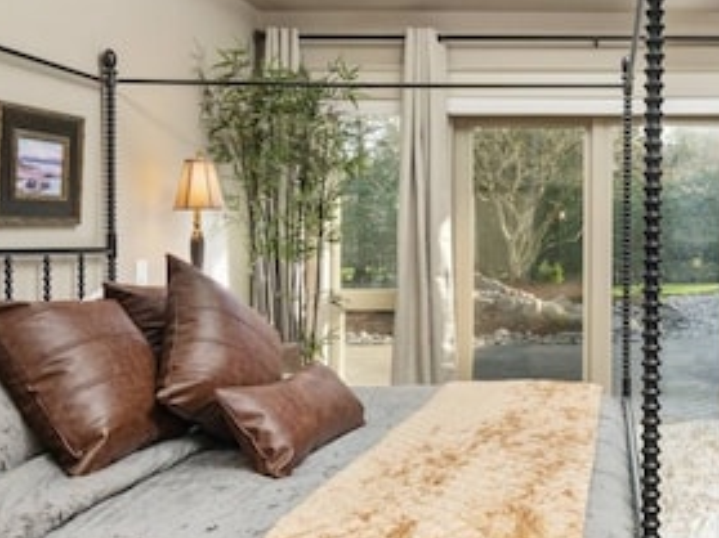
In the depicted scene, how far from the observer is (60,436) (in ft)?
6.74

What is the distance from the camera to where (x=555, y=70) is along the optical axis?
4476 millimetres

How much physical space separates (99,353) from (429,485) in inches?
35.2

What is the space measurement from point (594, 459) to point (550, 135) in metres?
2.89

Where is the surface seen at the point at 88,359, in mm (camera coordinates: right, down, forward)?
(-620, 205, 2185)

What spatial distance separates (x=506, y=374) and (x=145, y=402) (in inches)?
115

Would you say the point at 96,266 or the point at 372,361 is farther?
the point at 372,361

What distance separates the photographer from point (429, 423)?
8.16 feet

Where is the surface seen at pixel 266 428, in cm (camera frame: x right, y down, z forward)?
(-21, 38, 214)

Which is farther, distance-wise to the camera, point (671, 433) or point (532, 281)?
point (532, 281)

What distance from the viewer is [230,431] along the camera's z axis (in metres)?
2.24

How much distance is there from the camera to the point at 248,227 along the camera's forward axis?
15.0 ft

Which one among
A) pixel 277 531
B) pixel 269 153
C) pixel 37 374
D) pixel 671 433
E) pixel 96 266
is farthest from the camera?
pixel 269 153

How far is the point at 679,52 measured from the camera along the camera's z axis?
4.32m

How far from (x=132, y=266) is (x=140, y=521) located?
2048 mm

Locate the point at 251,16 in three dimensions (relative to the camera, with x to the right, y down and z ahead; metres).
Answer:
(-0.58, -1.43, 4.74)

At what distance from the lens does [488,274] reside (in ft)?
15.8

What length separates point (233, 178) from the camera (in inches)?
180

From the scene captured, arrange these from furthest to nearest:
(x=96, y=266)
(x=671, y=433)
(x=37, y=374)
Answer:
(x=96, y=266) > (x=671, y=433) > (x=37, y=374)

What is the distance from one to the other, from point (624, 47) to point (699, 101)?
53cm

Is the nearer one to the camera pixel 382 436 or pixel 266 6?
pixel 382 436

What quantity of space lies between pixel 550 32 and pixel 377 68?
1011 millimetres

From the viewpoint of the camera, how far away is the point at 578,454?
207cm
